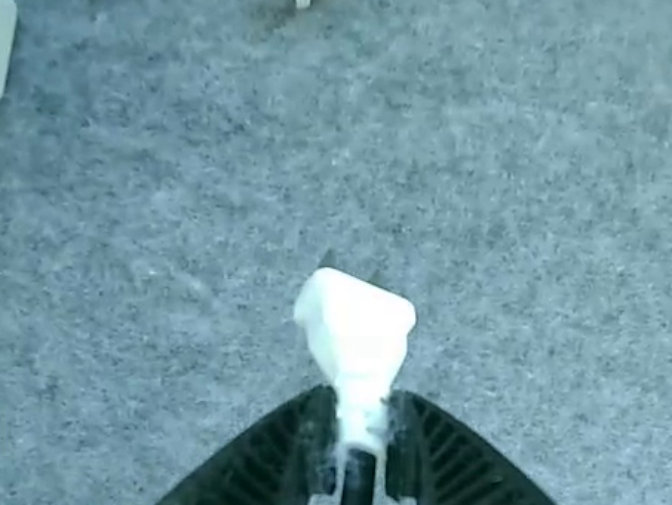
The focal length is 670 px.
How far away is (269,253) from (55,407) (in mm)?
81

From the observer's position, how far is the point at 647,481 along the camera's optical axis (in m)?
0.21

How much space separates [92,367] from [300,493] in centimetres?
12.1

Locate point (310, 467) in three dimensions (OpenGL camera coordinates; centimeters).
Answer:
(-0.4, -3.7, -11.4)

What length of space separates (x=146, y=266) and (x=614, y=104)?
0.14m

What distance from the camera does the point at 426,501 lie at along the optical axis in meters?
0.10

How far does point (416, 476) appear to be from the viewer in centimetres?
11.1

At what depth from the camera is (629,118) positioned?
0.19 meters

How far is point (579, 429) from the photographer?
21.1 cm

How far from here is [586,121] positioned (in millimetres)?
193

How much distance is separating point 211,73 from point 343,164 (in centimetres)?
4.3

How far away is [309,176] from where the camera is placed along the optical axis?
0.644 feet

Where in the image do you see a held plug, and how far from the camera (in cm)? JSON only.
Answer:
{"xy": [355, 324], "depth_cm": 14.0}

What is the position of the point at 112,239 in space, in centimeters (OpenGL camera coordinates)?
(-6.4, 0.3, -20.0)

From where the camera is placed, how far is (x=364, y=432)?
0.414 ft
